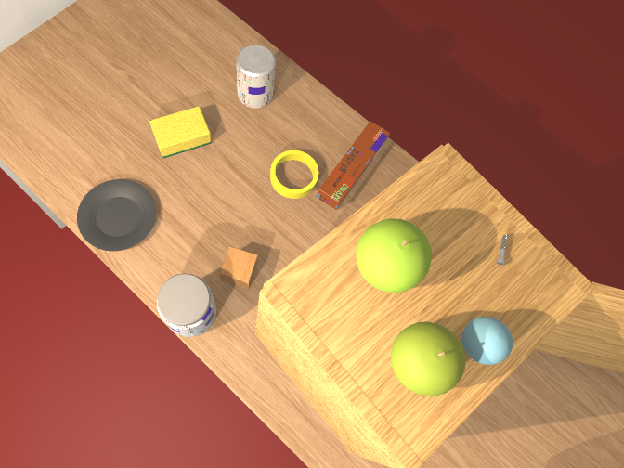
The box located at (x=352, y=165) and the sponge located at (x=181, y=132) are 333 mm apart.
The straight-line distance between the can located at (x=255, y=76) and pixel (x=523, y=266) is 578 mm.
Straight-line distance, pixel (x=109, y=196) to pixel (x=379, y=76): 1384 mm.
